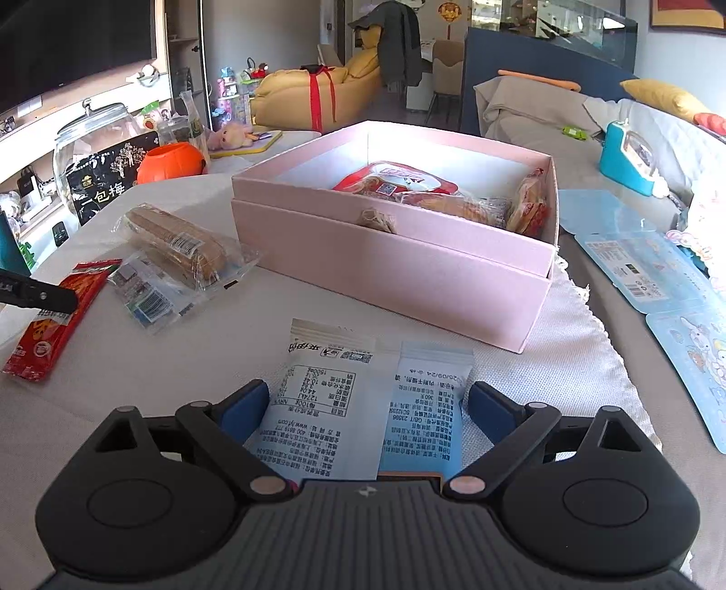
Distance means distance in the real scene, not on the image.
### What is the direct line distance between the point at (x=311, y=353) and the point at (x=401, y=302)? Tell me briefly.
I'd say 7.4 cm.

### I need to know: is the point at (x=311, y=353) over 30 cm from the camera? Yes or no?
no

### Taking depth into account, what's the distance between the point at (x=242, y=241) and the point at (x=618, y=140)? Tell me briefly.
roughly 90.9 cm

